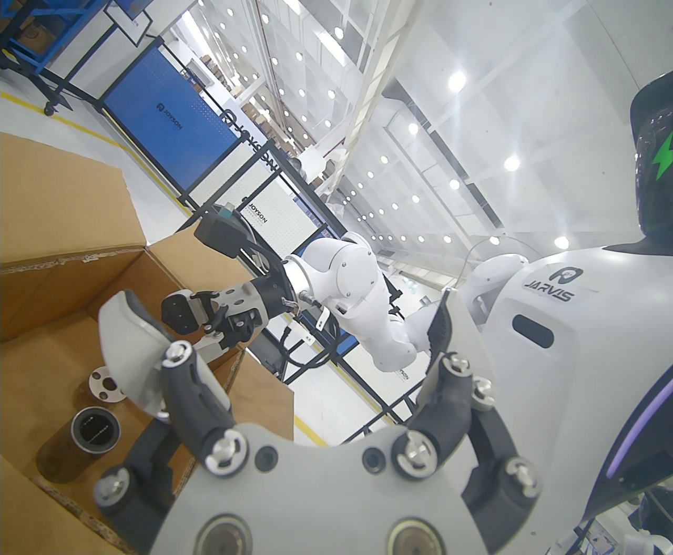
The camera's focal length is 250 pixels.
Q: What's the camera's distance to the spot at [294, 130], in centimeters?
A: 633.2 centimeters
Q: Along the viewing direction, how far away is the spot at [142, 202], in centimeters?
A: 213.6 centimeters
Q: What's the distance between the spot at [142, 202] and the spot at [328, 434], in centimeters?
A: 252.7 centimeters
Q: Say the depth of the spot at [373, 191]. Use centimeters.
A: 673.8 centimeters
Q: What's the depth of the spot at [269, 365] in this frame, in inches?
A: 48.3 inches
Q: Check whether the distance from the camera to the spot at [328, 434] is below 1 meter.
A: No
